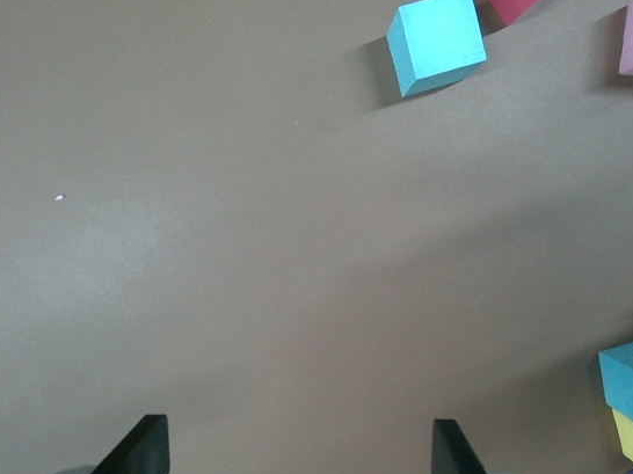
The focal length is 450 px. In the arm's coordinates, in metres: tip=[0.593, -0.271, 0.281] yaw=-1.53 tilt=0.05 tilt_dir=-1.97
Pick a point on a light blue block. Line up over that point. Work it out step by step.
Light blue block: pixel (436, 41)
Spot straight below the gripper: (306, 303)
Gap right in the image ≈ 0.112 m
Gap up in the image ≈ 0.225 m
Image right, in the arm's axes = (cos(yaw), sin(yaw)) = (cos(-1.53), sin(-1.53)) = (0.041, -0.999)
Image up, in the arm's axes = (-sin(yaw), cos(yaw)) = (0.999, 0.041)
Move = gap right · image right + gap up · image up = 0.112 · (0.041, -0.999) + 0.225 · (0.999, 0.041) = (0.229, -0.103) m
Goal = tip + move = (0.593, -0.271) + (0.229, -0.103) = (0.822, -0.374) m
Length of the move = √(0.229² + (-0.103)²) = 0.251 m
Lined up before the move (within 0.02 m)? 0.251 ≥ 0.02, so no
